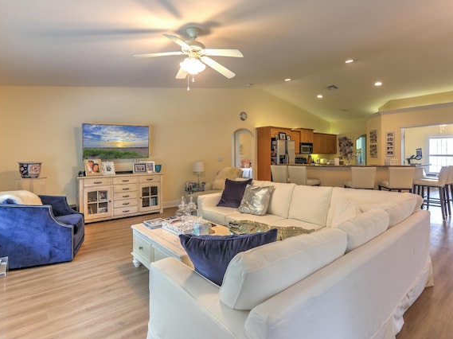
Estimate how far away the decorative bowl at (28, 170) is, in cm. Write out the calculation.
Edges: (18, 169), (41, 169)
True span ≈ 37.8 cm
Apparent span = 41 - 18 = 23 px
Focal length ≈ 260 px
Depth = focal length × true span / apparent span = 260 × 37.8 / 23 = 427.3 cm
